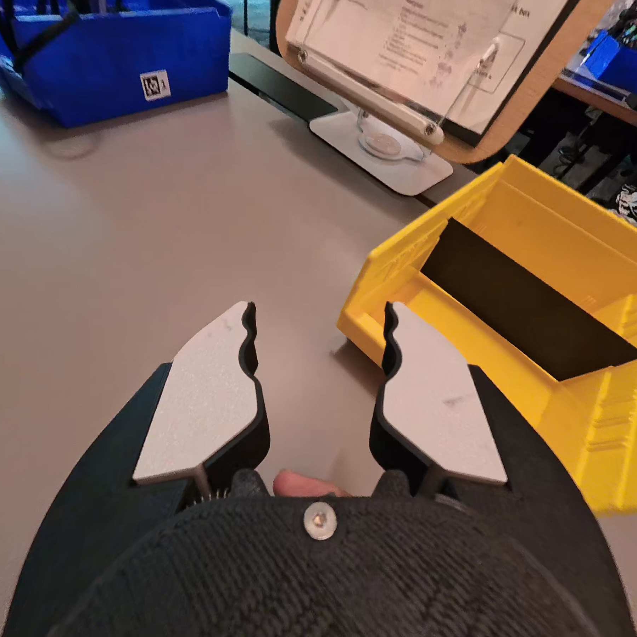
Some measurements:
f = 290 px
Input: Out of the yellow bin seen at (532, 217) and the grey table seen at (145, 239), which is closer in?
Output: grey table
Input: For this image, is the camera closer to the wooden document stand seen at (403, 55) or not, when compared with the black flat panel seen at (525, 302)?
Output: nope
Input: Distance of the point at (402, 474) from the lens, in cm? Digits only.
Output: 6.0
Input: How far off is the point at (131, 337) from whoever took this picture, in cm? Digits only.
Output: 24.1
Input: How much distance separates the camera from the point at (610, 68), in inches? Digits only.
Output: 45.4
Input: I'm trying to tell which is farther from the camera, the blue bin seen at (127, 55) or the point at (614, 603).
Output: blue bin seen at (127, 55)
